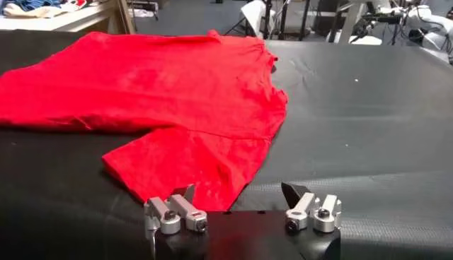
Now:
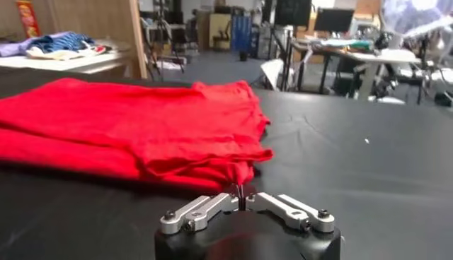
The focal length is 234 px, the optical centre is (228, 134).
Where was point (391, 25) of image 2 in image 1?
out of view
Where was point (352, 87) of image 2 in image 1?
[334, 27]
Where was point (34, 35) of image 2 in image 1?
out of view
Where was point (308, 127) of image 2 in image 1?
[308, 72]
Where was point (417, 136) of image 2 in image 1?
[393, 73]
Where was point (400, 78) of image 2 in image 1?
[380, 17]
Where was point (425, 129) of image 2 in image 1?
[399, 67]
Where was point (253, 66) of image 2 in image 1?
[231, 8]
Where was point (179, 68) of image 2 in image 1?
[151, 15]
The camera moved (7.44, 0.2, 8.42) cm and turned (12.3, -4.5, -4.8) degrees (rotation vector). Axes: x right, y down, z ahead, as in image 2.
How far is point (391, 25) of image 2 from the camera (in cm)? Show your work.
In image 1: out of view, so can't triangulate
Estimated depth ≈ 125.6 cm
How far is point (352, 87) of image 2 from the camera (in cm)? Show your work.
In image 1: (334, 27)
Lens distortion: small
With the camera's turn undone = (334, 27) rotated by (-12.3, 4.5, 4.8) degrees = (355, 90)
Shift in x = 355 - 352 = 3 px, too small to triangulate
Estimated depth ≈ 209.4 cm
